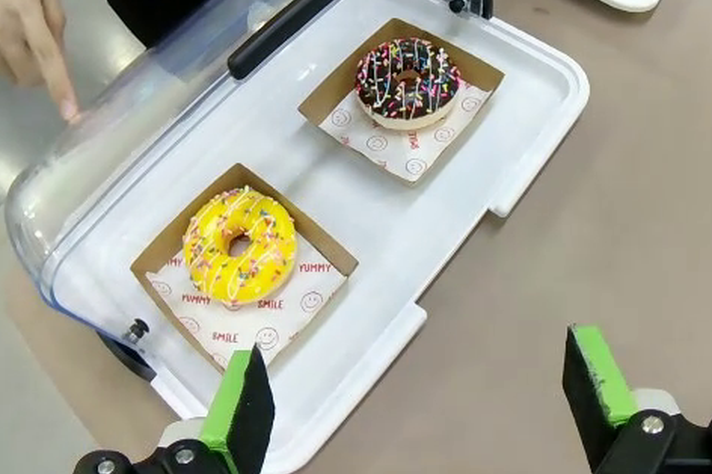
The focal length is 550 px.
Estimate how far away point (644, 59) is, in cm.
53.2
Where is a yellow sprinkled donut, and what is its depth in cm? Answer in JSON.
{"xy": [243, 280], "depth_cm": 39.7}
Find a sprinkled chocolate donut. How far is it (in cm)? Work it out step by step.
Pixel: (408, 80)
Endpoints: (355, 83), (459, 83)
Size in pixels = 459 - 355 = 104 px
Real size ≈ 9.2 cm
Distance from the camera = focal length × real size / size in pixels = 550 × 9.2 / 104 = 48.7 cm
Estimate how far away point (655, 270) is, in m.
0.425
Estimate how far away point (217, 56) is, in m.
0.303
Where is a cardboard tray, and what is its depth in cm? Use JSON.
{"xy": [166, 243], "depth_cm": 42.7}
